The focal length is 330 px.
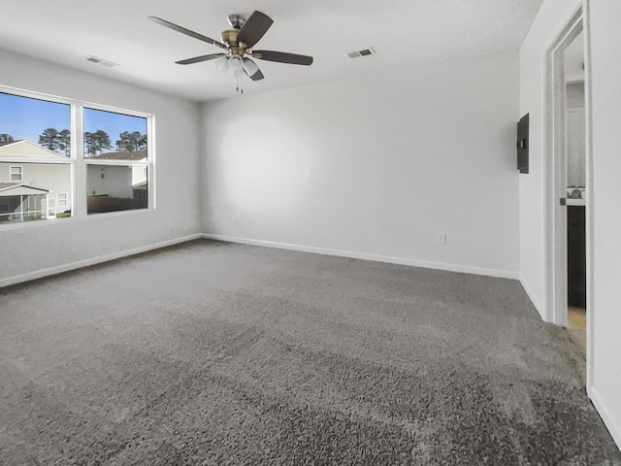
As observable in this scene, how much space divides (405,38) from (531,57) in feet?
3.81

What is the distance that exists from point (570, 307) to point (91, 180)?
18.9 feet

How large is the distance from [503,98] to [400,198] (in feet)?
5.21

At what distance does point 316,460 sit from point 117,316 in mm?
2224

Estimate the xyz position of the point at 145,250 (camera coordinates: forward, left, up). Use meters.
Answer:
(5.27, 2.61, -0.28)

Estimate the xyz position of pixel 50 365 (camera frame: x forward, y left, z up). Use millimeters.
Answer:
(2062, 1606, -820)

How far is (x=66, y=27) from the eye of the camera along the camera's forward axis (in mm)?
3055

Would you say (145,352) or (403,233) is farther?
(403,233)

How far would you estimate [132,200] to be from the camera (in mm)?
5227

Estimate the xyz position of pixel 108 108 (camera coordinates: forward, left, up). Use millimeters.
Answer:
(4684, 2843, 1752)

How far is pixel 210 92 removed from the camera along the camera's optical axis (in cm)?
536

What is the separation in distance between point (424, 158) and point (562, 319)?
2.36 meters

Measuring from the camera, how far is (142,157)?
5293mm

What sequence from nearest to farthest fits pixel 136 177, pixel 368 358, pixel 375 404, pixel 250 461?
pixel 250 461, pixel 375 404, pixel 368 358, pixel 136 177

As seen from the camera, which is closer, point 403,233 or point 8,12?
point 8,12

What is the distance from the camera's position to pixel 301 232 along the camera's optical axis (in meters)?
5.27

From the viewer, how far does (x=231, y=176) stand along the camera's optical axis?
585cm

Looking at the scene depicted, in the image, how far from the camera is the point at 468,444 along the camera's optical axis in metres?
1.42

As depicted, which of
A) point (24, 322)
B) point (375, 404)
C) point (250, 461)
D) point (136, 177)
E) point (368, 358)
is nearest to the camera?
point (250, 461)

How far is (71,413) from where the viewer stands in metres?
1.64

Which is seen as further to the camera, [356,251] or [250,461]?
[356,251]

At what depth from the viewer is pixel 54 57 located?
379 centimetres

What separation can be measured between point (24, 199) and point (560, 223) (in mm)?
5442
